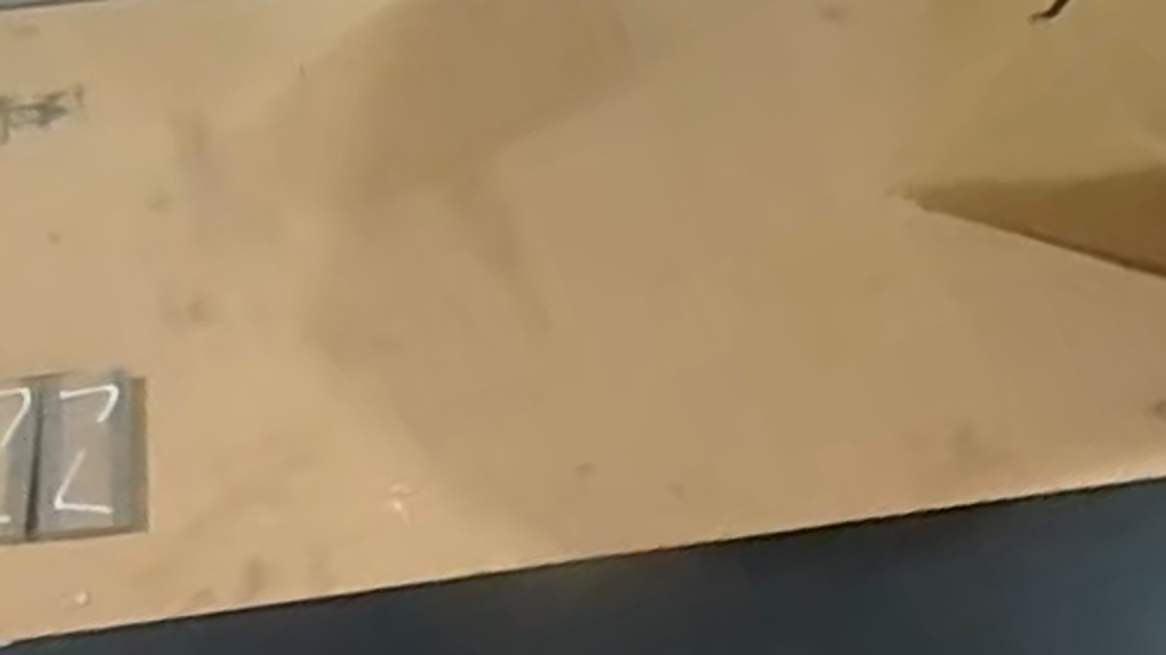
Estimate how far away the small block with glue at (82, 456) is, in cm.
58.1
